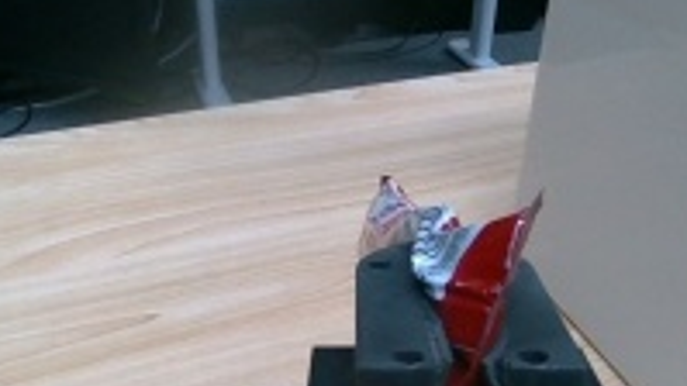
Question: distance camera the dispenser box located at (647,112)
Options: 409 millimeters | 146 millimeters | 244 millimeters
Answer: 244 millimeters

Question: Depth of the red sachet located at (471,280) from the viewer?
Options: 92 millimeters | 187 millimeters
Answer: 92 millimeters

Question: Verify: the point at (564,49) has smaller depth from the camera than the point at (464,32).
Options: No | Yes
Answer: Yes

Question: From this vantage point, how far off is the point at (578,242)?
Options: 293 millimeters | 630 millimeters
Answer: 293 millimeters

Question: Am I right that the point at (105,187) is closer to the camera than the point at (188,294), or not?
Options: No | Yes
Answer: No

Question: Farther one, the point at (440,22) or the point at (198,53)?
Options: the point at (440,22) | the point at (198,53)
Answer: the point at (440,22)

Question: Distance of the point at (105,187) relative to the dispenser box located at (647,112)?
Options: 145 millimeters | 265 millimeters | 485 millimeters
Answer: 265 millimeters

